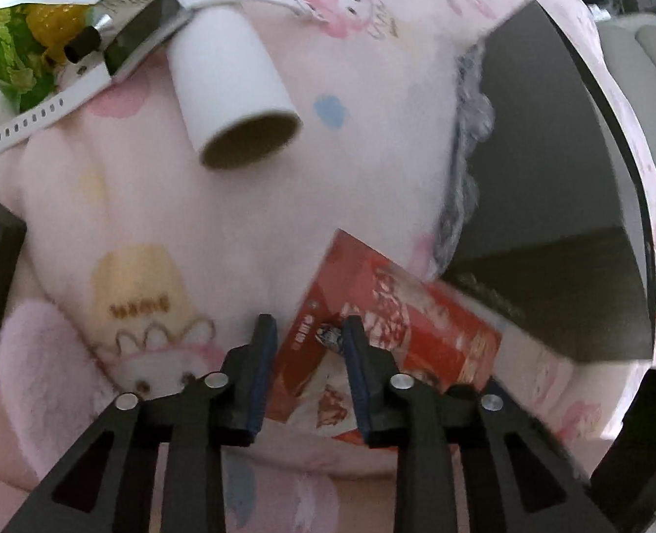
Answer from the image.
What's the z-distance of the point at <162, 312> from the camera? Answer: ~9.7 cm.
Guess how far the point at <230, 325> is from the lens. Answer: ~10.9 cm.
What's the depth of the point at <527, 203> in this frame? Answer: ~11.5 cm.
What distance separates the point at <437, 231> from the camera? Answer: ~15.9 cm.
